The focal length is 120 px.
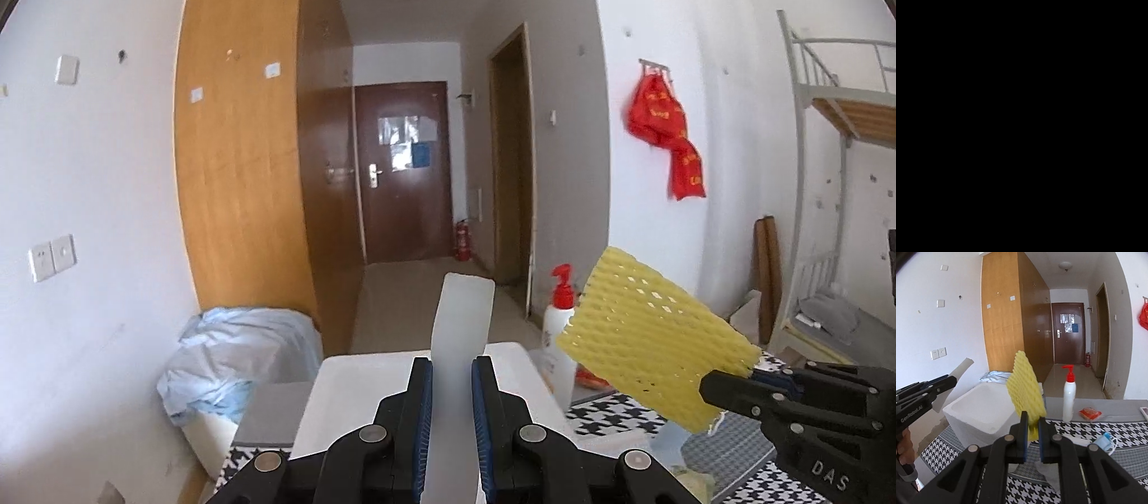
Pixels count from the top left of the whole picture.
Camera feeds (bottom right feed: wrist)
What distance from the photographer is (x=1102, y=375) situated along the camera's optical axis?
2349 mm

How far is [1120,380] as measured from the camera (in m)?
1.155

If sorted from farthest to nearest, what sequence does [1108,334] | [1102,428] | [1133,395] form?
[1108,334]
[1133,395]
[1102,428]

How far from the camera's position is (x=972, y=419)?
20.3 cm

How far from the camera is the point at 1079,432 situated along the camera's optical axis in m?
0.319

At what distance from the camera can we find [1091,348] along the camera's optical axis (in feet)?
9.677

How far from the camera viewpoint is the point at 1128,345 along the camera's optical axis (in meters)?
0.902

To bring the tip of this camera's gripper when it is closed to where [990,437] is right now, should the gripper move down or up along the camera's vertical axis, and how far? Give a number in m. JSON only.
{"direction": "down", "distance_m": 0.056}

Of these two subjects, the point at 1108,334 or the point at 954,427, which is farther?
the point at 1108,334

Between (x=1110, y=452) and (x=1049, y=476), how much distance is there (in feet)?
0.632

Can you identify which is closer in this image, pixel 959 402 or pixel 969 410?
pixel 959 402

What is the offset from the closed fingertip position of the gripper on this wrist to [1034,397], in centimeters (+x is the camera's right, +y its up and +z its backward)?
(-0.1, 2.5, 1.6)

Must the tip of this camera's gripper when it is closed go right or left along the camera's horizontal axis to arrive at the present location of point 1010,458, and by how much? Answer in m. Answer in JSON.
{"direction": "left", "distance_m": 0.021}

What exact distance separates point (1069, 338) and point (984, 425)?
377.7cm

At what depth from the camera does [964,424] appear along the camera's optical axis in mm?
203

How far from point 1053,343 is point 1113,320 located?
7.934ft

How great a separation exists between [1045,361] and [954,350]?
195.7 cm

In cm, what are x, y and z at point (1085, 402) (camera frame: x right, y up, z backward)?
(27.9, -10.9, -46.2)

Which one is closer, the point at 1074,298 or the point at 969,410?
the point at 969,410

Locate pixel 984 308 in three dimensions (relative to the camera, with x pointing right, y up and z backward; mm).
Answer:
(-543, 974, -1394)

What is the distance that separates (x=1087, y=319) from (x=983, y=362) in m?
3.255

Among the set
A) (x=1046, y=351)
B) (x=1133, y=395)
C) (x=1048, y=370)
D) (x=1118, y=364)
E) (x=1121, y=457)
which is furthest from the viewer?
(x=1048, y=370)

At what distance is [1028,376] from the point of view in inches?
5.12

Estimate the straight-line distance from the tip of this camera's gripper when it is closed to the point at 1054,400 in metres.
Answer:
0.416

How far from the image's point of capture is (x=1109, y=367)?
1580mm

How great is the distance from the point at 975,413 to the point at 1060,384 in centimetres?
224.8

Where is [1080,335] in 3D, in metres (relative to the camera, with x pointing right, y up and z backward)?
(1.778, 1.337, -3.203)
